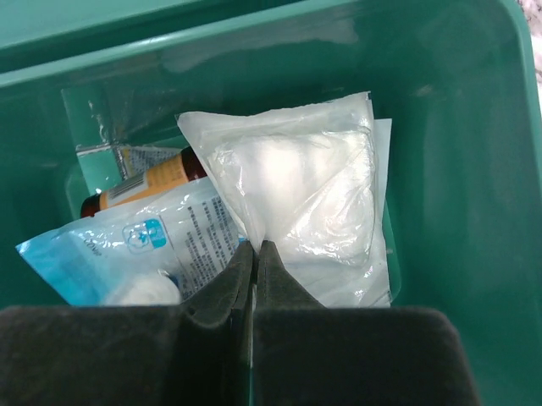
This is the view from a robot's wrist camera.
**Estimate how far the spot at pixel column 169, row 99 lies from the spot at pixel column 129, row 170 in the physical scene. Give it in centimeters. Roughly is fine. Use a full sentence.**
The Euclidean distance from the spot at pixel column 129, row 170 to the spot at pixel column 169, row 99 measures 7 cm.

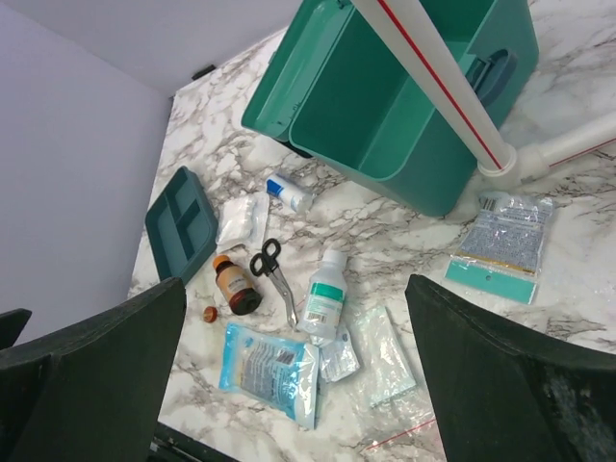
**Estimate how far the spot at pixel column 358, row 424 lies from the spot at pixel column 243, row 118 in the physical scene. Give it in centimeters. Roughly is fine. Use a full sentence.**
The Euclidean distance from the spot at pixel column 243, row 118 to the spot at pixel column 358, row 424 measures 42 cm.

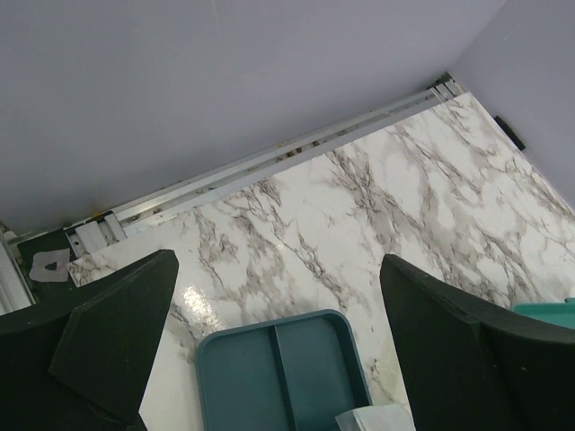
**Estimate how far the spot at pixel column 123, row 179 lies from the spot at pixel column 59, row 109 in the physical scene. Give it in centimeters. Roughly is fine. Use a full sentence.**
The Euclidean distance from the spot at pixel column 59, row 109 to the spot at pixel column 123, row 179 measures 12 cm.

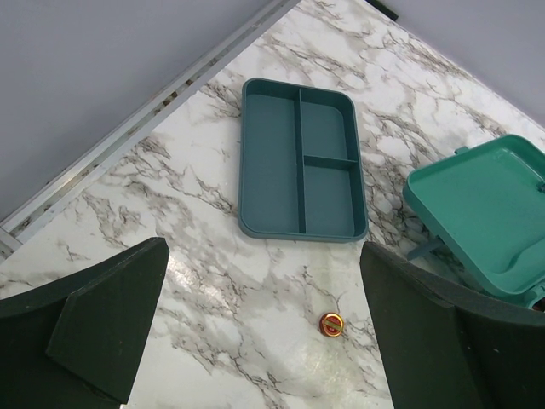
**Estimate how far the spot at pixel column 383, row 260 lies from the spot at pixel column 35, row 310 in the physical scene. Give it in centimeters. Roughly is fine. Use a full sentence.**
The Euclidean distance from the spot at pixel column 35, row 310 to the spot at pixel column 383, row 260 measures 10 cm.

